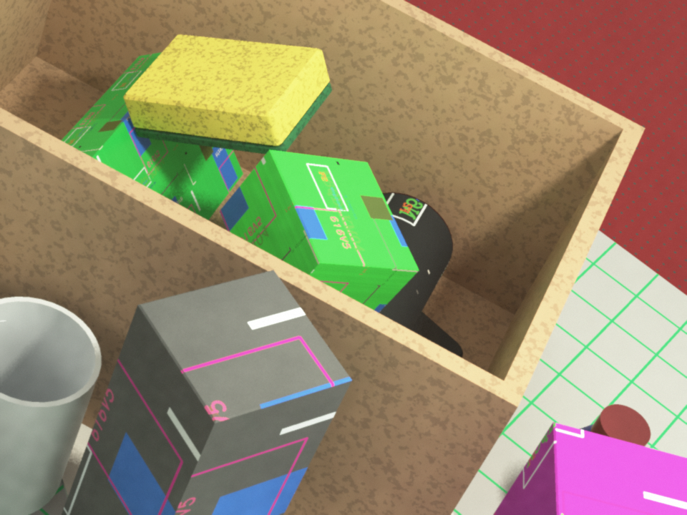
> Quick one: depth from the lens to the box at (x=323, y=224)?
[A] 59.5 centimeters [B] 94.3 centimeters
[B]
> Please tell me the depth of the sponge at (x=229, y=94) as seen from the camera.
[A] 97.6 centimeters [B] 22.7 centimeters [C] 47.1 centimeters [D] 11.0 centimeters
[A]
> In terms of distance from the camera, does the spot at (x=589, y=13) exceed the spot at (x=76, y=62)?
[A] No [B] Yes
[B]
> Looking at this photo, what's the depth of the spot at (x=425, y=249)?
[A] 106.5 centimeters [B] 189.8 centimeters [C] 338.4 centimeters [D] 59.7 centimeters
[A]
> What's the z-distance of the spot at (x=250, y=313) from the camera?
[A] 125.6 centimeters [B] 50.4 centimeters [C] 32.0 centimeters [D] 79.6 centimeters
[D]
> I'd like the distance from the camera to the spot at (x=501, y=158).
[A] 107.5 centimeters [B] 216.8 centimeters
[A]
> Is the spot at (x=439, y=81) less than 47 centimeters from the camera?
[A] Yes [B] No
[B]
